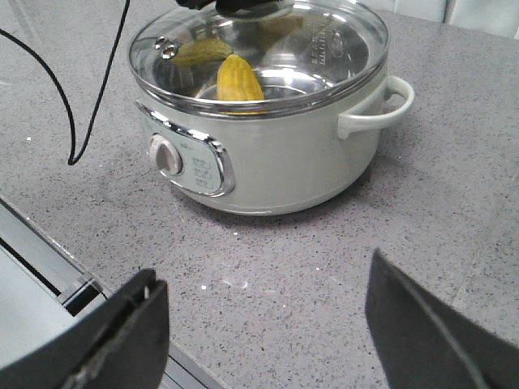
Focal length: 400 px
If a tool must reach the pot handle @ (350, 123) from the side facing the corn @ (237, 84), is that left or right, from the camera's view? Left.
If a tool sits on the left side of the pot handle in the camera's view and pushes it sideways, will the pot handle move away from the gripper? Yes.
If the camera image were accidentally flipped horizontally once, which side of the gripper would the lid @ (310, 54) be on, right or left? Left.
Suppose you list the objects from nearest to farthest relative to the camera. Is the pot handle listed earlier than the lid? Yes.
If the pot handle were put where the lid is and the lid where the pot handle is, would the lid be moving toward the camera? Yes.
